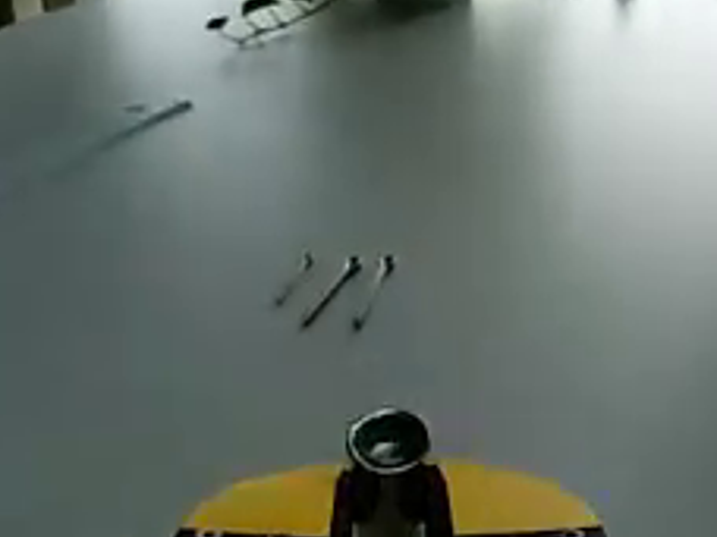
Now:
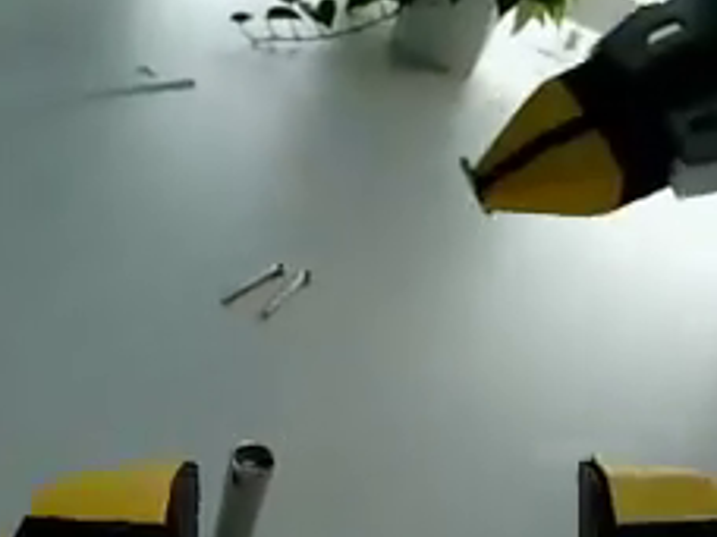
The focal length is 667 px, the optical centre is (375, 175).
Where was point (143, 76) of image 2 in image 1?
[134, 115]
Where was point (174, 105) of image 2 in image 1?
[176, 131]
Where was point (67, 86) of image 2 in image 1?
[57, 153]
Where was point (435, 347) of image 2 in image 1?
[559, 292]
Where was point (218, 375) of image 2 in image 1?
[327, 416]
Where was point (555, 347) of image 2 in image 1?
[682, 246]
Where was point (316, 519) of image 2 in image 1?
out of view
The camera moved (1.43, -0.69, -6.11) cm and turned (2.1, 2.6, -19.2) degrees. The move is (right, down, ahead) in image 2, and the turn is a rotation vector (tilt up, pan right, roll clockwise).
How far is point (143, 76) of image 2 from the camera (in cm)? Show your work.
In image 1: (134, 115)
Lens distortion: too large to triangulate
Estimated depth ~ 58.2 cm
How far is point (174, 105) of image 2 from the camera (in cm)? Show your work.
In image 1: (176, 131)
Lens distortion: too large to triangulate
Estimated depth ~ 54.7 cm
